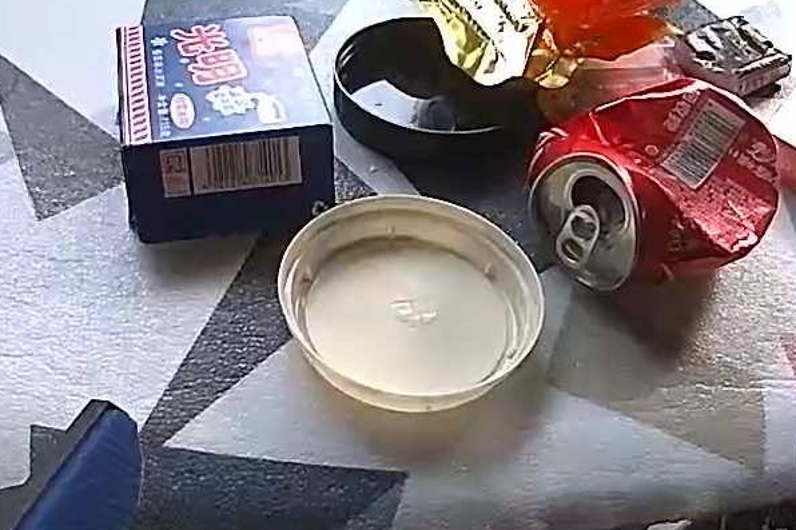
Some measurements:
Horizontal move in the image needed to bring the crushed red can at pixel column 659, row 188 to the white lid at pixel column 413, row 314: left.
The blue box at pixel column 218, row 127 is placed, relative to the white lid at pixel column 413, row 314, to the left in this shot.
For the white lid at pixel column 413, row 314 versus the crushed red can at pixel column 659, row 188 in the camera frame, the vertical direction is down.
